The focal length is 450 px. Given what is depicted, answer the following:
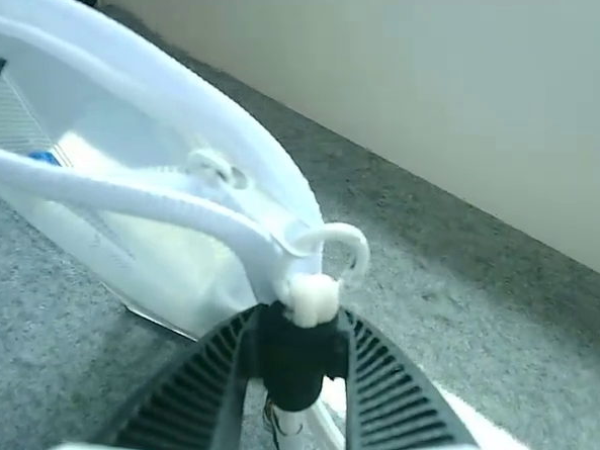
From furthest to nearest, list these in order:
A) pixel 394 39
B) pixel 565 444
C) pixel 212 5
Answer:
pixel 212 5 → pixel 394 39 → pixel 565 444

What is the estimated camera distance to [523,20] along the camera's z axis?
0.337 meters

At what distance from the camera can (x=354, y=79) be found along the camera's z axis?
0.448 metres

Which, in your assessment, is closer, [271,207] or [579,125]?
[271,207]

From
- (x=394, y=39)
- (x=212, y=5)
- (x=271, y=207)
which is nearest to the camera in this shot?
(x=271, y=207)

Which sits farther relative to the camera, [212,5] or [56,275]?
[212,5]

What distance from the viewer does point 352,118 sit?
0.471 meters

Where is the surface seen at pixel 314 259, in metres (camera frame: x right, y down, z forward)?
(0.004, 0.009, 0.124)

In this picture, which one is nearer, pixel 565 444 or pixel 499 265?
pixel 565 444

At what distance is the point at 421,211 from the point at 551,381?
17.3cm

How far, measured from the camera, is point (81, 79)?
12.4 centimetres

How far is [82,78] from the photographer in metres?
0.124

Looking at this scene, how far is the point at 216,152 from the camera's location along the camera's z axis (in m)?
0.122

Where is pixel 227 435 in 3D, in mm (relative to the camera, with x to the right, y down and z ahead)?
(-14, 41, 88)

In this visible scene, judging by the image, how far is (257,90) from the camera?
53.2 cm

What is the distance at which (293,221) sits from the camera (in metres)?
0.122

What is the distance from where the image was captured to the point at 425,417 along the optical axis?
0.276ft

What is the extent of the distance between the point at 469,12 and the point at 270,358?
342mm

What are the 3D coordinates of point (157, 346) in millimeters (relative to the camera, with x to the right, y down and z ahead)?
(-84, 72, 272)

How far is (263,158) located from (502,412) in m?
0.240

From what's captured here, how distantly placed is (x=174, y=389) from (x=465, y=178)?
38.7 centimetres

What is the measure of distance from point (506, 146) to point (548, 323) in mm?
151

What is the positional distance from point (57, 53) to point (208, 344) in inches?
3.20
